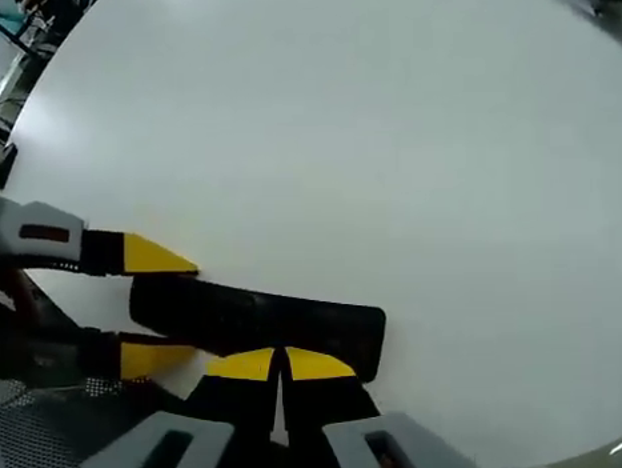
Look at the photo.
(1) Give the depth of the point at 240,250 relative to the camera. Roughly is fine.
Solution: 0.16 meters
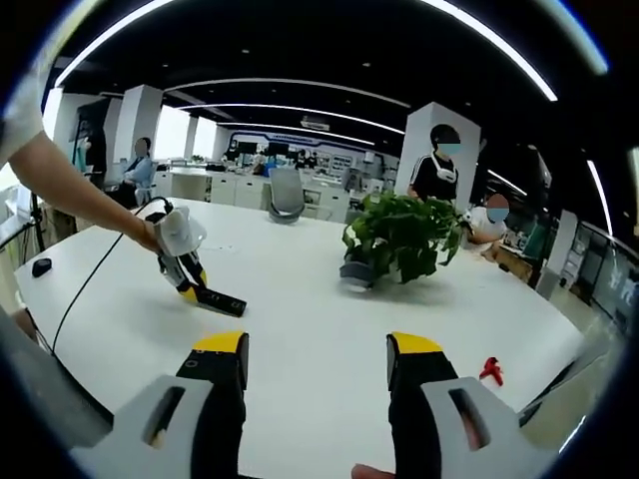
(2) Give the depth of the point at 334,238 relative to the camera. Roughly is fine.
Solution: 1.00 meters
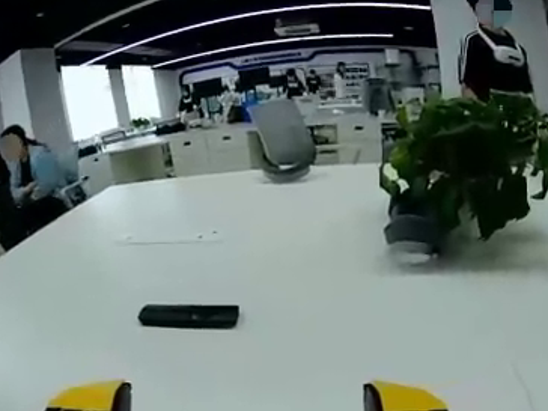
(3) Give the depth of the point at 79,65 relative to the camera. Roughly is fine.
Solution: 4.18 meters
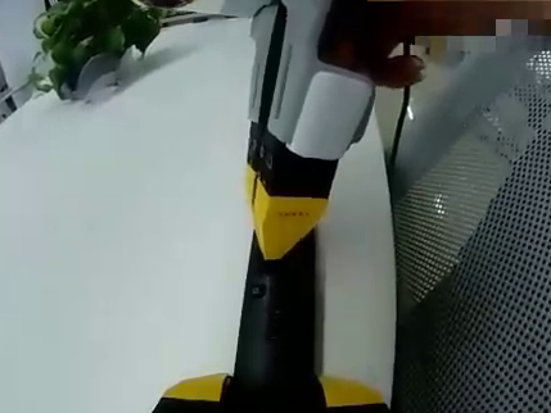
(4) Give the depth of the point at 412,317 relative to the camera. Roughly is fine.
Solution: 0.14 meters
